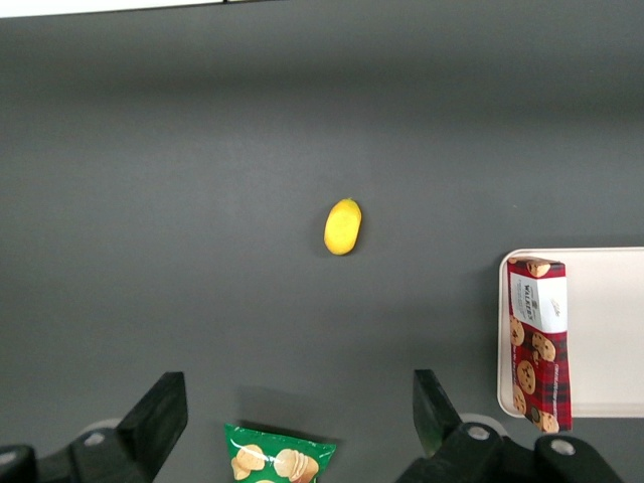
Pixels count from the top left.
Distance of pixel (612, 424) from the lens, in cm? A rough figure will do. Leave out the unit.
61
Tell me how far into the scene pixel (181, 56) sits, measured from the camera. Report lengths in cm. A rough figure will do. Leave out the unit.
60
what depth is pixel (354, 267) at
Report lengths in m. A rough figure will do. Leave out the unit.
0.61
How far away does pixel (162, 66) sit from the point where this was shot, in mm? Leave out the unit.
598
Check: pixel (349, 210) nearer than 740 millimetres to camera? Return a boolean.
true
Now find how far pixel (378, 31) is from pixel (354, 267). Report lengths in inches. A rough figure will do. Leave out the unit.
14
